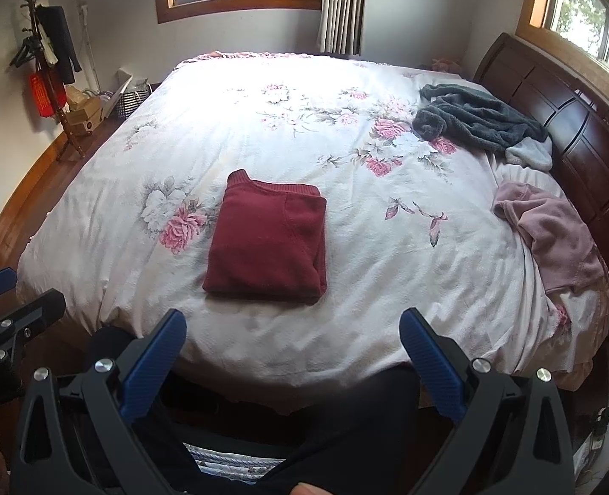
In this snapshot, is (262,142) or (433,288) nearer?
(433,288)

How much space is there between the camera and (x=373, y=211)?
629 millimetres

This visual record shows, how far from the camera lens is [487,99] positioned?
810 millimetres

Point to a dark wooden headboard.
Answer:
(569, 127)

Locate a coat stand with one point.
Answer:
(41, 52)

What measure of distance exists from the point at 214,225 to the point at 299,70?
3.530 feet

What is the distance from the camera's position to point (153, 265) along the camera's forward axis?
1.655ft

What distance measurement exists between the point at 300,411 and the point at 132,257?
627 millimetres

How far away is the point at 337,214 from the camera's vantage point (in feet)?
2.035

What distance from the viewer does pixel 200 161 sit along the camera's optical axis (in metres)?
0.712

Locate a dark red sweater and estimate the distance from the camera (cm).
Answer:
[269,242], 51.7 cm

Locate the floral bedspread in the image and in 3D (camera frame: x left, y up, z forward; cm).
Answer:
[377, 259], at (-16.0, -2.6, 55.4)

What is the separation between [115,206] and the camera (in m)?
0.582

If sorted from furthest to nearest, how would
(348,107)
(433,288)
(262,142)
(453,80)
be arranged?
(453,80)
(348,107)
(262,142)
(433,288)

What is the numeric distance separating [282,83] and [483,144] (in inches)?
37.02

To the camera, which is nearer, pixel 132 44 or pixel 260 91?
pixel 260 91

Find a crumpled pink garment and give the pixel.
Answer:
(556, 233)

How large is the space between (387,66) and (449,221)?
1.254 metres

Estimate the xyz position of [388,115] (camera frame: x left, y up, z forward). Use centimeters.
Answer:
(-34.5, 52.6, 91.9)

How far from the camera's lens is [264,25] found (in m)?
1.487

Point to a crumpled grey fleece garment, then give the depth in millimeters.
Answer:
(479,120), 797 millimeters

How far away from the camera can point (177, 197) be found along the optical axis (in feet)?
2.014

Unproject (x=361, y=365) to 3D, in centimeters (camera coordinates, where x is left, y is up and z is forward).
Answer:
(-10.4, -21.5, 43.2)
